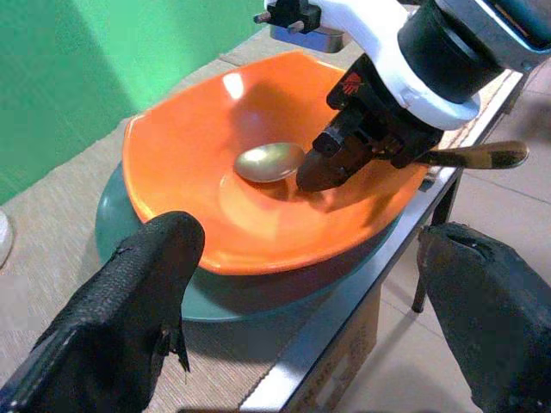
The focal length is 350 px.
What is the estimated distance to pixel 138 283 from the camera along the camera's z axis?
64 mm

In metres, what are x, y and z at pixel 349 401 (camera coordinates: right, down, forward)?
(0.157, 0.432, 0.781)

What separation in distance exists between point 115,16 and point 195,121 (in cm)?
18.8

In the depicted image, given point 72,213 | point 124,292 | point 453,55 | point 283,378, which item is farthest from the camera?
point 72,213

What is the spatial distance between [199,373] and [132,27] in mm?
362

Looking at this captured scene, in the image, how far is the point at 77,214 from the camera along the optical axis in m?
0.326

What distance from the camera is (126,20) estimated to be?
0.375 m

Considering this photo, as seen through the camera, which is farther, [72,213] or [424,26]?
[72,213]

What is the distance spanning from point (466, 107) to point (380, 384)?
788mm

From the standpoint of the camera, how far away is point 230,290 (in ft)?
0.668

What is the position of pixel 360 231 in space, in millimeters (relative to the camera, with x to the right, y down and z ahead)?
(41, 12, 177)

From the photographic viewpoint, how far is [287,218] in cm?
25.1

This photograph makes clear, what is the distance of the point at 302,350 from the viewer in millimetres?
202

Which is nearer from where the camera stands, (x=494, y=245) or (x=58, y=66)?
(x=494, y=245)

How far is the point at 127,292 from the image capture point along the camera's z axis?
0.204ft

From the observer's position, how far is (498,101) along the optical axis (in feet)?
0.971

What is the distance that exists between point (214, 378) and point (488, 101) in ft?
0.990

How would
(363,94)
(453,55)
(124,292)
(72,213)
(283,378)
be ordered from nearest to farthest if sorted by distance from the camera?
(124,292) → (453,55) → (363,94) → (283,378) → (72,213)

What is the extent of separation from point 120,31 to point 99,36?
0.076 feet

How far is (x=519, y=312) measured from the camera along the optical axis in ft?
0.202

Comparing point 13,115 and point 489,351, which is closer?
point 489,351

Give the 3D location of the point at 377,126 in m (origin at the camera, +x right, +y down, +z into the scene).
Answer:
(0.049, -0.040, 0.173)

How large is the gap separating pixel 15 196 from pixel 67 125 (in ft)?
0.302
